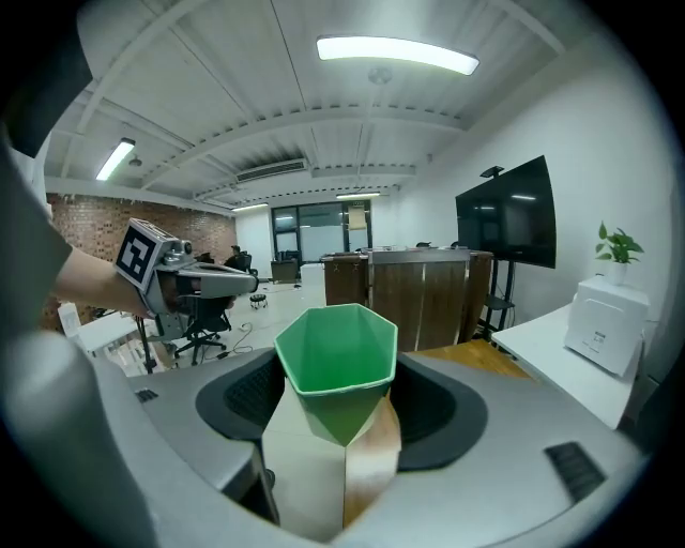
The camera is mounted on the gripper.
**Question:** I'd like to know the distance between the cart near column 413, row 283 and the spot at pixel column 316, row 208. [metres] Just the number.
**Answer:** 4.89

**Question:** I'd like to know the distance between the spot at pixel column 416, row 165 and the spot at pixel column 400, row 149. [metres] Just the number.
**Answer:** 0.83

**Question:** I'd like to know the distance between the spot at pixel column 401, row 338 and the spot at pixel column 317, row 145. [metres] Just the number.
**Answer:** 3.09

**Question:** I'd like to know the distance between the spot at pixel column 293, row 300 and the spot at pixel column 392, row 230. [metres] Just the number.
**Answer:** 3.62

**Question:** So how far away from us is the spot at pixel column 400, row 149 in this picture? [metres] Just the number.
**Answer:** 2.50

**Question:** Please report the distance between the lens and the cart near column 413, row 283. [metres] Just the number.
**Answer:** 1.01

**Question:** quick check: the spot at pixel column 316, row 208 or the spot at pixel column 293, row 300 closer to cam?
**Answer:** spot at pixel column 293, row 300

